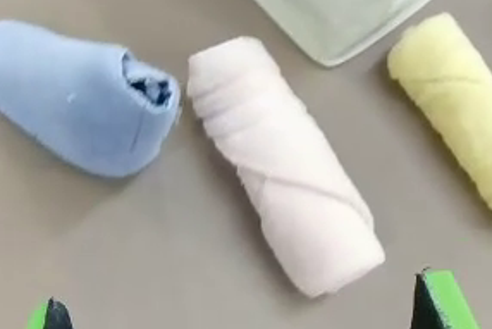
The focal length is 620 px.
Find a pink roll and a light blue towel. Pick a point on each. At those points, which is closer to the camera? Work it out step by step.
Pink roll: pixel (319, 221), depth ≈ 46.2 cm
Light blue towel: pixel (93, 104), depth ≈ 39.5 cm
Comparison: 39.5 < 46.2
Answer: light blue towel
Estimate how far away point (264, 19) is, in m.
0.616
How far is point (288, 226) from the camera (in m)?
0.470
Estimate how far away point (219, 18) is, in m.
0.609
